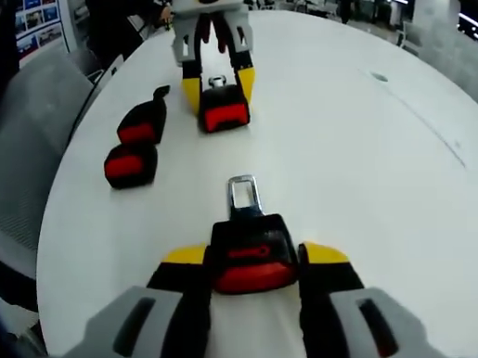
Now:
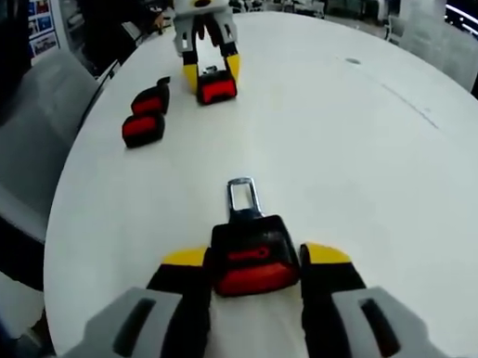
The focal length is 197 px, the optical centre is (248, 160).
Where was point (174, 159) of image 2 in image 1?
[167, 213]
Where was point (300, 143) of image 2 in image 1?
[324, 201]
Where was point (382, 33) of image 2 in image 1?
[394, 39]
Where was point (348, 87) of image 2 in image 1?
[376, 115]
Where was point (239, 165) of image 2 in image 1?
hidden
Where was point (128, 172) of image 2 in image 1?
[115, 219]
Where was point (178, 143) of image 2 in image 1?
[173, 188]
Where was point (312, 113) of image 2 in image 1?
[338, 154]
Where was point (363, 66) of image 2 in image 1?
[387, 83]
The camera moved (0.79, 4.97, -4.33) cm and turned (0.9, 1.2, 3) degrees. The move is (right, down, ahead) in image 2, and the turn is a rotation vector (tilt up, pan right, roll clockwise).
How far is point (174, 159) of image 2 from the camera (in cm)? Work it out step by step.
In image 1: (167, 213)
Lens distortion: too large to triangulate
Depth ≈ 18.8 cm
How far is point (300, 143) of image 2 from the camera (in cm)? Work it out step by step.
In image 1: (324, 201)
Lens distortion: too large to triangulate
Depth ≈ 19.3 cm
